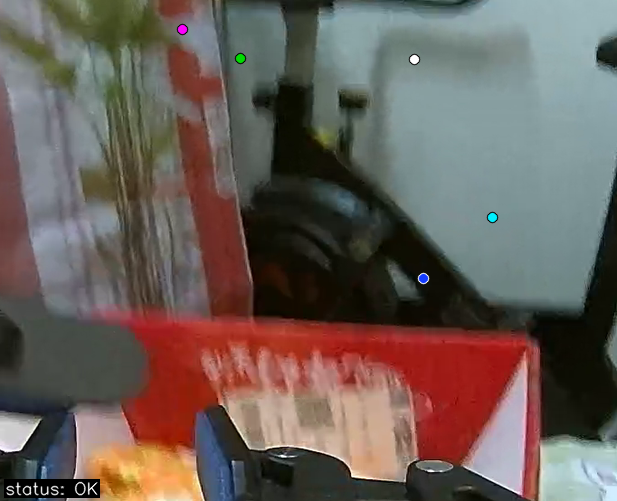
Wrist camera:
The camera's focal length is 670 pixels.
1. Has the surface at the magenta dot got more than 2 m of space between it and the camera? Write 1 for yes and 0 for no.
0
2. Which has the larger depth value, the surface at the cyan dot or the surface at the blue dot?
surface at the cyan dot
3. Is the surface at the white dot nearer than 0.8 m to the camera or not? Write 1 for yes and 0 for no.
0
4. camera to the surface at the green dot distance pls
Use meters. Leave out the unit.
1.245
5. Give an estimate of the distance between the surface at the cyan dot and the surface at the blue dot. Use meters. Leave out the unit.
0.275
